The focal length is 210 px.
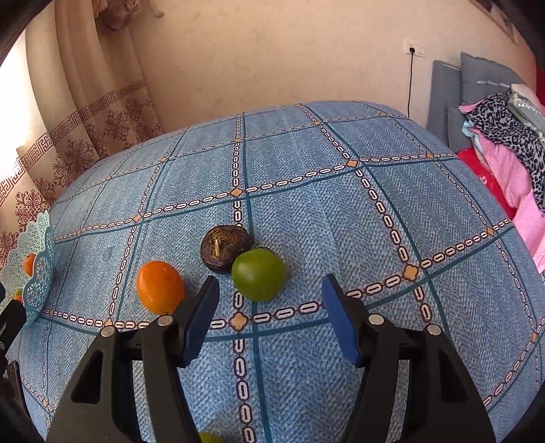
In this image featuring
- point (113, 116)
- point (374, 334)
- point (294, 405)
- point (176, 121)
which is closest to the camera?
point (374, 334)

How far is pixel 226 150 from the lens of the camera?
0.283 m

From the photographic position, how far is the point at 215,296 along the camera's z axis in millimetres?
103

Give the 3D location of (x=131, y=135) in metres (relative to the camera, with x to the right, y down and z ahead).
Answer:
(-0.564, -0.361, 0.655)

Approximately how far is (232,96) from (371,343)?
114.2 cm

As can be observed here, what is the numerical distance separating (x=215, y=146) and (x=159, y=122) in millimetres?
964

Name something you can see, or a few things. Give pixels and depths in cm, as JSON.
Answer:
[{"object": "green fruit", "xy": [258, 274], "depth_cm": 12.3}]

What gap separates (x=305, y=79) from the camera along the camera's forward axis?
88.3cm

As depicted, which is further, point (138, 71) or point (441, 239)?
point (138, 71)

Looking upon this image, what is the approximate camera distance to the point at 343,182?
0.197 metres

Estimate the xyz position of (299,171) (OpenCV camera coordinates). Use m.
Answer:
(0.031, -0.058, 0.222)

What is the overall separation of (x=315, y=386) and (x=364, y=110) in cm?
40.9

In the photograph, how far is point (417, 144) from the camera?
8.98 inches

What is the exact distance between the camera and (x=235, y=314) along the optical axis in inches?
5.28

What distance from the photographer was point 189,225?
197 millimetres

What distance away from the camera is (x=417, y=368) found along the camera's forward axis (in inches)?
1.87

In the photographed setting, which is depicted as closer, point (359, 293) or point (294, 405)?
point (294, 405)

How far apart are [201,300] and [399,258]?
0.138m
